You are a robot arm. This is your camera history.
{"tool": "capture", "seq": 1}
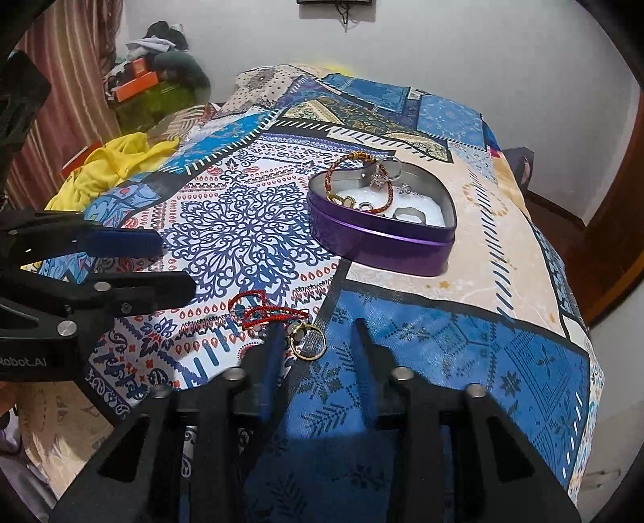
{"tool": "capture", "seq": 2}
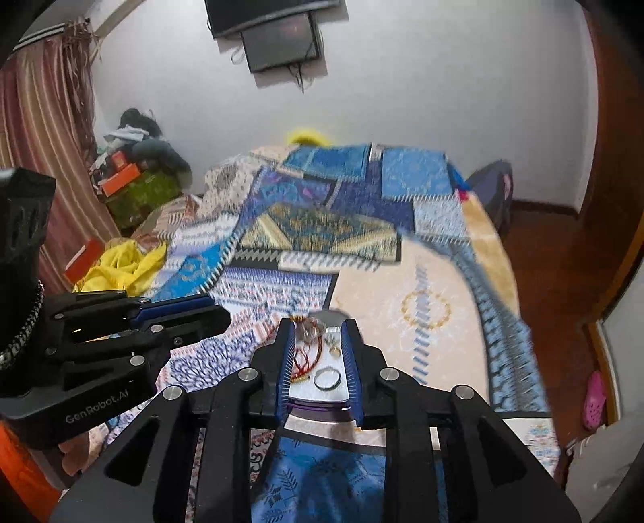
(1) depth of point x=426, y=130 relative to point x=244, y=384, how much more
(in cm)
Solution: Approximately 106.8 cm
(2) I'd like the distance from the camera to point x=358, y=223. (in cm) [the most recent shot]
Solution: Approximately 38.0 cm
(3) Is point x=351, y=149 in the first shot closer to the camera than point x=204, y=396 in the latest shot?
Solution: No
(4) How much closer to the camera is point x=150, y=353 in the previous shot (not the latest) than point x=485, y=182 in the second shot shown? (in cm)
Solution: 94.1 cm
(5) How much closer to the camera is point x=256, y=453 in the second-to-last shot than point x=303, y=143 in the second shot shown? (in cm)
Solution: 127.9 cm
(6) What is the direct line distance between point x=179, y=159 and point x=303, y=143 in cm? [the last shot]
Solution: Approximately 90.3 cm
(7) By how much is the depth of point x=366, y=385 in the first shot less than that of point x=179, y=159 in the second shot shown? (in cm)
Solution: 138.9 cm
